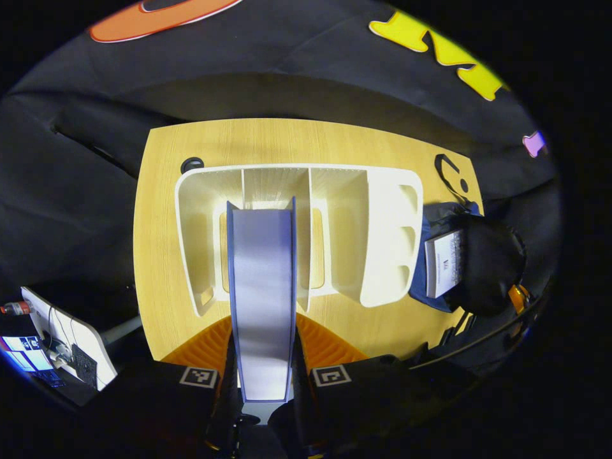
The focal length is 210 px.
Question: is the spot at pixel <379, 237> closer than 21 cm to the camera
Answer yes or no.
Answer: no

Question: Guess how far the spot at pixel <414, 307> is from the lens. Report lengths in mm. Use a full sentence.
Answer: Along the camera's viewing axis, the spot at pixel <414, 307> is 474 mm out.

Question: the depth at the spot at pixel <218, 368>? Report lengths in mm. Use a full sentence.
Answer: From the lens, the spot at pixel <218, 368> is about 67 mm away.

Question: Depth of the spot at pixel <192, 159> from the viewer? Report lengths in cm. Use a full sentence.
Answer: The distance from the camera to the spot at pixel <192, 159> is 36.8 cm.

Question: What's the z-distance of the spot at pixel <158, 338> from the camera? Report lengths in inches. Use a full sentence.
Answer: The camera sees the spot at pixel <158, 338> at a depth of 12.3 in.

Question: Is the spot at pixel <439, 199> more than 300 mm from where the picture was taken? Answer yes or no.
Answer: yes

